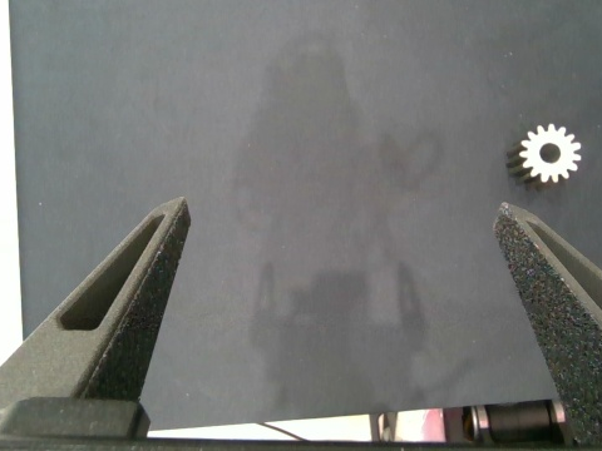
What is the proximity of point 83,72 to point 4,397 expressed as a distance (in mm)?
350

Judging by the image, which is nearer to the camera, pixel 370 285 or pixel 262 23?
pixel 370 285

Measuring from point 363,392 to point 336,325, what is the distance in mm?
55

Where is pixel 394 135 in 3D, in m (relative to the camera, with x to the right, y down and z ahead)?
(0.074, -0.071, 0.322)

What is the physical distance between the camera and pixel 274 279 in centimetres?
32.1

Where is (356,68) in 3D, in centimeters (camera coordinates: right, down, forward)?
(4.6, -12.8, 32.9)

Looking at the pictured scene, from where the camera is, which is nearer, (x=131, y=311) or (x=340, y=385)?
(x=131, y=311)

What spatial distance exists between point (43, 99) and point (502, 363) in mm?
428

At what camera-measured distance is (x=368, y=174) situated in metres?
0.322

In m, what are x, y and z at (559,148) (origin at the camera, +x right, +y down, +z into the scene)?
(0.186, -0.055, 0.286)

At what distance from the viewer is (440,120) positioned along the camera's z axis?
1.052 ft

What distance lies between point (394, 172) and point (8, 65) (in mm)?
341

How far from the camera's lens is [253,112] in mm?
333

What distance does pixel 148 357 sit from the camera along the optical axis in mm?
93

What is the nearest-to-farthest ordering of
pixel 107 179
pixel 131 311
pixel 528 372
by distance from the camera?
1. pixel 131 311
2. pixel 528 372
3. pixel 107 179

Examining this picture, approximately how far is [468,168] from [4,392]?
0.316 m

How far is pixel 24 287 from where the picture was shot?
1.093 feet

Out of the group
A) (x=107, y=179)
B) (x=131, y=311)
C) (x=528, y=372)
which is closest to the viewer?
(x=131, y=311)

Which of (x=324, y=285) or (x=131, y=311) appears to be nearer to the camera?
(x=131, y=311)

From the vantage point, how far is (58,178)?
0.339 metres

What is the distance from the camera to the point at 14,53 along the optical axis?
13.84 inches

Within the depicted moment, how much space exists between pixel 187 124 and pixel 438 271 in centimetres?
23.3

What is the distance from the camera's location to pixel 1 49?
0.353m
